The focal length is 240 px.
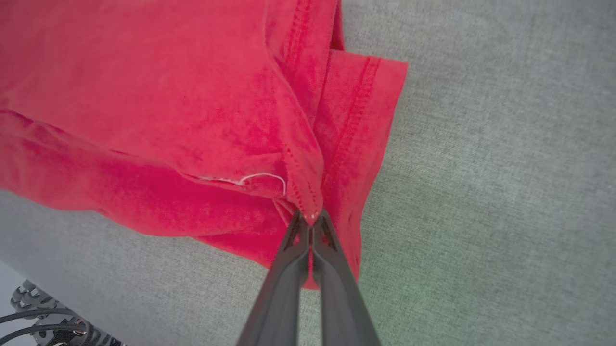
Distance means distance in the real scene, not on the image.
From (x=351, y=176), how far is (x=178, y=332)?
14.6 cm

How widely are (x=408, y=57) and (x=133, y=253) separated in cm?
19.4

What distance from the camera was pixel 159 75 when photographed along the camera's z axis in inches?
4.87

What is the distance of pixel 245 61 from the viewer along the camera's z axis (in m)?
0.113

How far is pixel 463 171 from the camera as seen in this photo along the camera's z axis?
11.0cm

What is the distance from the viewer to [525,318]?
4.17 inches

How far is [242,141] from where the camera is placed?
0.365 ft

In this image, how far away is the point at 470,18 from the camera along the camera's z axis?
0.362 feet

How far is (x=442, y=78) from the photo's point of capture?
4.40 inches

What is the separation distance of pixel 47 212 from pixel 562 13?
333mm

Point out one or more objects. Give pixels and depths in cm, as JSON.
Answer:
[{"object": "garment", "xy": [192, 110], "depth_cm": 11.9}]

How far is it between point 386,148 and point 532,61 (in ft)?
0.259

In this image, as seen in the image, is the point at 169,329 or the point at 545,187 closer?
the point at 545,187

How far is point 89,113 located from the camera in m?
0.131

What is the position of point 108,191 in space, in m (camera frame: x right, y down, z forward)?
(-0.116, 0.011, 0.134)

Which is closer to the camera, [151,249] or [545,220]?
[545,220]

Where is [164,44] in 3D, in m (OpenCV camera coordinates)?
(-0.077, -0.068, 0.123)
